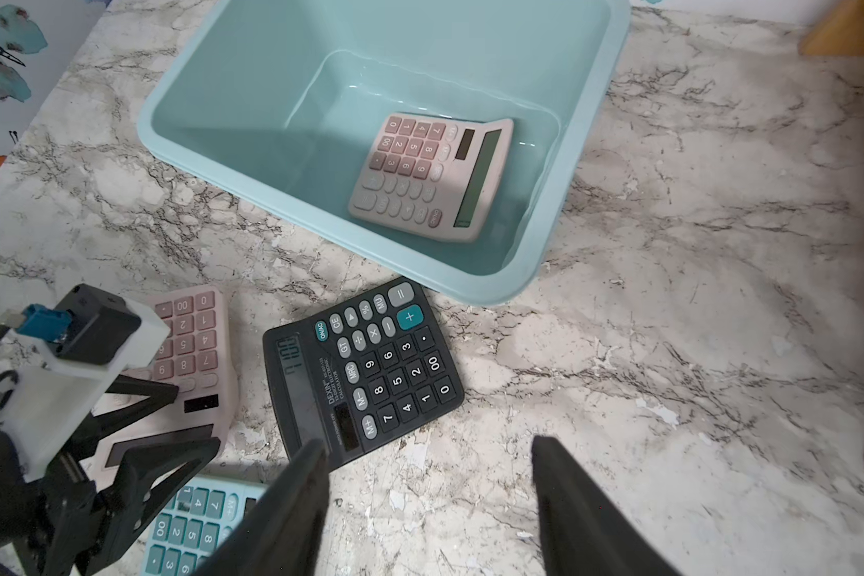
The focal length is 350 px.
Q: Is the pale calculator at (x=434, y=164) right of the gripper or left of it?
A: Looks like right.
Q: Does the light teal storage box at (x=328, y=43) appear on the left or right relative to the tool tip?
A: Left, judging by the image.
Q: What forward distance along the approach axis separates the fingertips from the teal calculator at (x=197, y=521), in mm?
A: 99 millimetres or so.
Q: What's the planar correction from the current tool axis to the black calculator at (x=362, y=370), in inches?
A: Move 2.0 inches left and 4.7 inches down.
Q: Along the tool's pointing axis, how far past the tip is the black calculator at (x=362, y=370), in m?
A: 0.162 metres along the approach axis.
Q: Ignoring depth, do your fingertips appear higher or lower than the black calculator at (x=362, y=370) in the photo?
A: In the photo, the fingertips appear lower than the black calculator at (x=362, y=370).
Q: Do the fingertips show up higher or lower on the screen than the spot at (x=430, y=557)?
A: In the shot, the fingertips appear higher than the spot at (x=430, y=557).
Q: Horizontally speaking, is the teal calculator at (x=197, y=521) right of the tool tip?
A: No.
